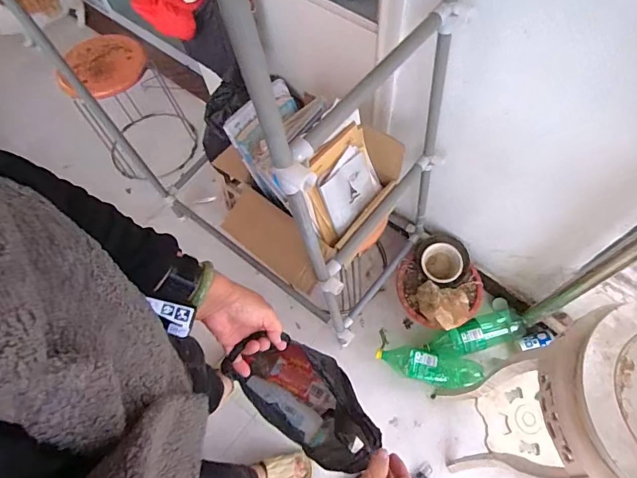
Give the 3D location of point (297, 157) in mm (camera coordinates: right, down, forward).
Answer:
(-25, -104, 518)

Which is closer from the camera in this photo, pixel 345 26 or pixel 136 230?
pixel 136 230

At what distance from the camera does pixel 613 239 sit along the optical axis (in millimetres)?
848

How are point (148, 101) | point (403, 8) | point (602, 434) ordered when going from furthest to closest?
1. point (148, 101)
2. point (403, 8)
3. point (602, 434)

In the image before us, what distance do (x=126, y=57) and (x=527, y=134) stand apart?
1.207 m

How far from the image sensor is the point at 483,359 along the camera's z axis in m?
1.196

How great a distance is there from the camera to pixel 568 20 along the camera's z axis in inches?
25.50

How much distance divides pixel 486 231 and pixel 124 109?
145.2cm

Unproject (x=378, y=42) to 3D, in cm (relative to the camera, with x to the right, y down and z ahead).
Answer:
(13.7, -44.2, 89.5)

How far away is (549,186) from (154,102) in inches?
61.45

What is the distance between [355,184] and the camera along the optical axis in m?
0.885

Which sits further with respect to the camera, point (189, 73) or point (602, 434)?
point (189, 73)

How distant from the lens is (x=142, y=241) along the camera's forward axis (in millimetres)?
486

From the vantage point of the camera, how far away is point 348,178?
34.30 inches

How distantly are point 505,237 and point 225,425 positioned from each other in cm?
95.2

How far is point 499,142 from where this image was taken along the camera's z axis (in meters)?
0.916

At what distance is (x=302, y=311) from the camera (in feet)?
4.416

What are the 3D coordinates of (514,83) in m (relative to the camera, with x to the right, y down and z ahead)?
(0.405, -0.321, 0.800)

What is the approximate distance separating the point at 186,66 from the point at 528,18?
5.045 feet

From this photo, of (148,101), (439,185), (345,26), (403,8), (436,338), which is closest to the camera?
(403,8)

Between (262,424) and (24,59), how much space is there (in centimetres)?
177.7

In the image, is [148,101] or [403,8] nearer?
[403,8]

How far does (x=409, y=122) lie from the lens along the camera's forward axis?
41.13 inches
